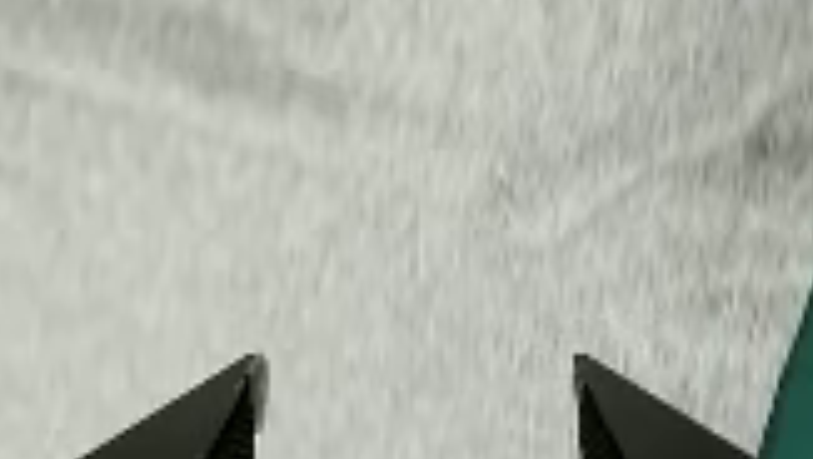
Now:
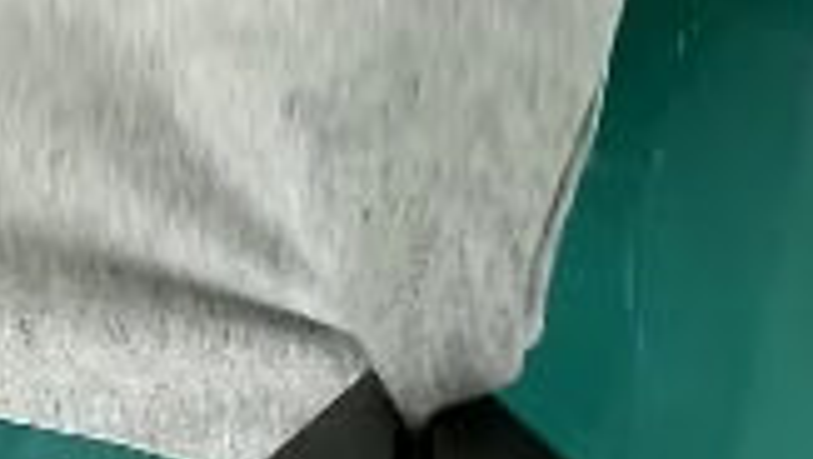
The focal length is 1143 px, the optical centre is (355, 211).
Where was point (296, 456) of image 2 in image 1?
on the gripper
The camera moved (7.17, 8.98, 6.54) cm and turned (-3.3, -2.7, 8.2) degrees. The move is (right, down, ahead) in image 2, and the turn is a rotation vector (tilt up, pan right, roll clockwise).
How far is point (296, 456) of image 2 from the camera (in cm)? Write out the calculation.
In image 1: it moves with the camera, so can't triangulate
Estimated depth ≈ 12.9 cm
